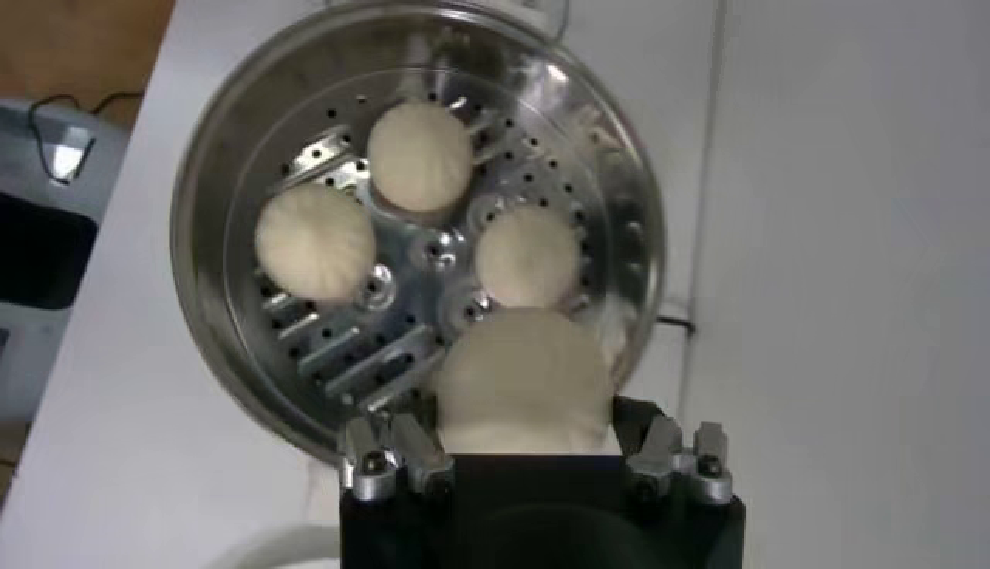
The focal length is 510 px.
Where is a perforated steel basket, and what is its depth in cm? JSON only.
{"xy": [314, 362], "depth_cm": 34.0}
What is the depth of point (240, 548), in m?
0.45
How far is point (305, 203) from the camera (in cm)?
31.5
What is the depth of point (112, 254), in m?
0.46
